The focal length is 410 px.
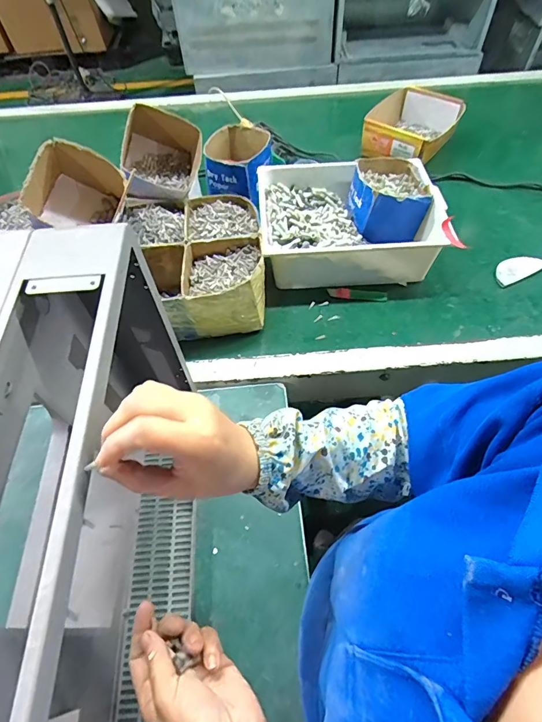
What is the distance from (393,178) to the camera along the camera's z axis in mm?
861

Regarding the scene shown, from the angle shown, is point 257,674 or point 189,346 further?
point 189,346

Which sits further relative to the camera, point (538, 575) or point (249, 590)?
point (249, 590)

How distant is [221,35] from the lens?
128.3cm

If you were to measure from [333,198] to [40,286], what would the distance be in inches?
28.20

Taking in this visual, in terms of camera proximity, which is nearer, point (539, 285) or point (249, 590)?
point (249, 590)

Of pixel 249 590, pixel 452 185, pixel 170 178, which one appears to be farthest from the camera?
pixel 452 185

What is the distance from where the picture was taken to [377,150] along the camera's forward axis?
1.04 m

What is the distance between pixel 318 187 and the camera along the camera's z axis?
894mm

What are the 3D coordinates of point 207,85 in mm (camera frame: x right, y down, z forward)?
(-222, -959, 1416)

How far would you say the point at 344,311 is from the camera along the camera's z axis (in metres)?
0.79

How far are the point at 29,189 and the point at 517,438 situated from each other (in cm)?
75.4

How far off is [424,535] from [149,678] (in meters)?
0.23

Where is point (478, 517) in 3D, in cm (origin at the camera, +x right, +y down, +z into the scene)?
(12.1, 9.1, 23.6)

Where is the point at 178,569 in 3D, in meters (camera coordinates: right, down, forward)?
(-0.128, 0.287, 0.561)

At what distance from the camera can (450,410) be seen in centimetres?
32.5

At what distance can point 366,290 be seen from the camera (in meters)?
0.82

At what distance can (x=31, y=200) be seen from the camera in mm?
667

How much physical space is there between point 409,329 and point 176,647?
0.63 m

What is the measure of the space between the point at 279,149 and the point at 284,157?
0.082 ft

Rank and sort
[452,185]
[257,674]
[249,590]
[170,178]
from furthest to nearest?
[452,185] → [170,178] → [249,590] → [257,674]

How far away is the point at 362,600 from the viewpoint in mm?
265

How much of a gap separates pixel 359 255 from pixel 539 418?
1.825 ft
